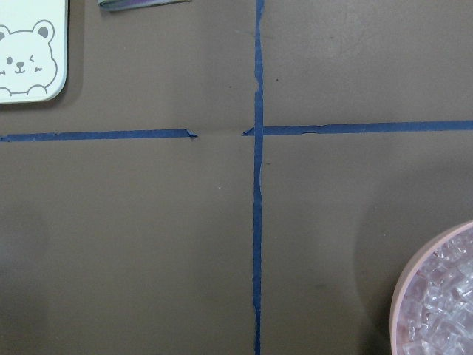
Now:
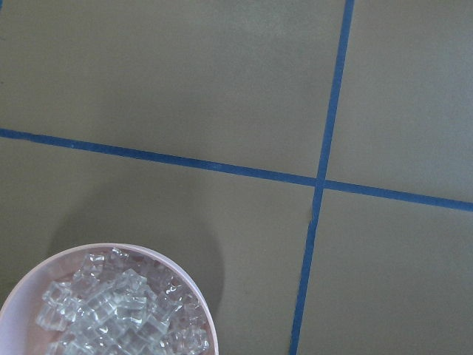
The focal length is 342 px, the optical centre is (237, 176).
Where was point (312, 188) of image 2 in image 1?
out of view
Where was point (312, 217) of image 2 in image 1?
out of view
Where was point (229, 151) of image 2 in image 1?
out of view
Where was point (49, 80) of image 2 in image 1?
[326, 67]
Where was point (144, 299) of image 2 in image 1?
out of view
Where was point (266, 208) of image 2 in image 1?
out of view
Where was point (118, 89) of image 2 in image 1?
[405, 60]
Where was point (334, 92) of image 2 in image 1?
out of view
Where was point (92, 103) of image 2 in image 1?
[378, 81]
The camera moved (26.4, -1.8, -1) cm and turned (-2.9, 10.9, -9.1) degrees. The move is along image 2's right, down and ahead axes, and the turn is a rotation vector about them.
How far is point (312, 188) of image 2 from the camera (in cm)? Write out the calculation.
Match in image 1: out of view, so can't triangulate
Depth ≈ 39.7 cm
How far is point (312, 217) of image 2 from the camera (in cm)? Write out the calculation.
Match in image 1: out of view, so can't triangulate
Depth ≈ 39.7 cm
